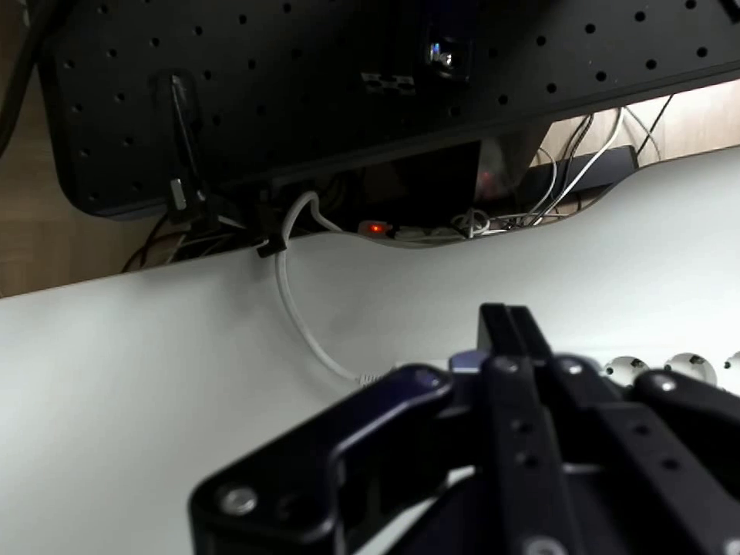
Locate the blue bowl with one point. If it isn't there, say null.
null
At which pixel can you see the black board, and how far away, in inches? If it isn't there, say null.
column 256, row 116, 14.5 in
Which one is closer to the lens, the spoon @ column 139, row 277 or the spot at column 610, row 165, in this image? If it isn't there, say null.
null
From this vantage point, how far off is the spot at column 418, row 314?
That's 18.1 in.
Pick the farther one: the spot at column 378, row 496 or the spot at column 590, row 208.
The spot at column 590, row 208 lies farther out.
